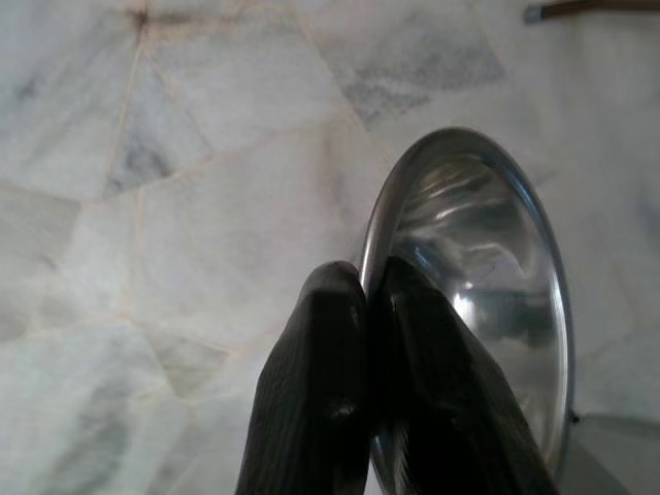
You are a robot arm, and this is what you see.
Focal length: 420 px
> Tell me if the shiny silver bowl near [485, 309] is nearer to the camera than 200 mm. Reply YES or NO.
YES.
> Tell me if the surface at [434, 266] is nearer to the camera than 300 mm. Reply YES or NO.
YES.
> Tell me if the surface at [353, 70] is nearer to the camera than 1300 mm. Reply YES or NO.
YES.
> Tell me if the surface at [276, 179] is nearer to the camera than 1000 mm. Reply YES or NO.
YES.
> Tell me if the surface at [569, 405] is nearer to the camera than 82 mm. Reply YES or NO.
NO.
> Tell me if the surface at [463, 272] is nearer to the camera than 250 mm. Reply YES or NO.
YES.
